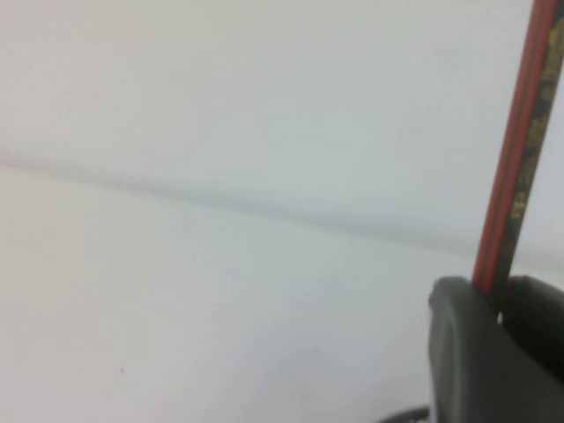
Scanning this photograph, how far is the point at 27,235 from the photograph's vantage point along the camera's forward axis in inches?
21.72

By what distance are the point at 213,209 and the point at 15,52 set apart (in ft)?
0.984

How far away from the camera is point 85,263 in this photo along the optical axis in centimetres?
49.4

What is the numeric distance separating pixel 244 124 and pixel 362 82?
0.426ft

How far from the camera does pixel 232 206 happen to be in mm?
585

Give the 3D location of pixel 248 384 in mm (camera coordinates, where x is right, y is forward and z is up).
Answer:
(-17, 348, -109)

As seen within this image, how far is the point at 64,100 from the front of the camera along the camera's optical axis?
24.48 inches

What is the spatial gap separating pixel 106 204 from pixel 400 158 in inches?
12.89

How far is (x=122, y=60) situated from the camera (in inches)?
22.10

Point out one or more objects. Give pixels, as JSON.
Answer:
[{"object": "pen", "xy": [515, 176]}]

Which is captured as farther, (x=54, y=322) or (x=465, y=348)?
(x=54, y=322)

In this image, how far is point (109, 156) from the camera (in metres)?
0.633

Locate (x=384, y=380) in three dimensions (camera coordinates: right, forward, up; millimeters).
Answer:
(70, 343, -105)

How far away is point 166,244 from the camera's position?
1.677 feet

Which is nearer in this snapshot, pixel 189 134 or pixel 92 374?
pixel 92 374

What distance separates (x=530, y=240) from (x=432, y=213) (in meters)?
0.085

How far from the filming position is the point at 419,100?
1.477ft
